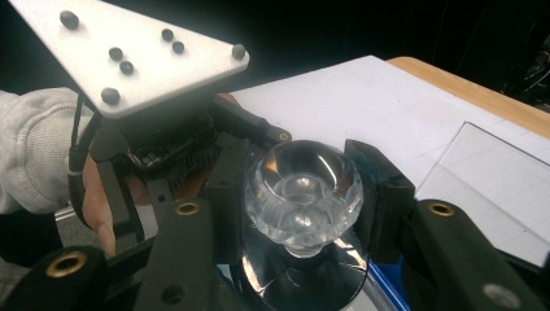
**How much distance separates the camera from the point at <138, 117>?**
129 millimeters.

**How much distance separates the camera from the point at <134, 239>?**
123 millimeters.

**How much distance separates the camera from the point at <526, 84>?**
1493 millimeters.

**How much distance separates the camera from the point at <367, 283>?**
224 millimeters.

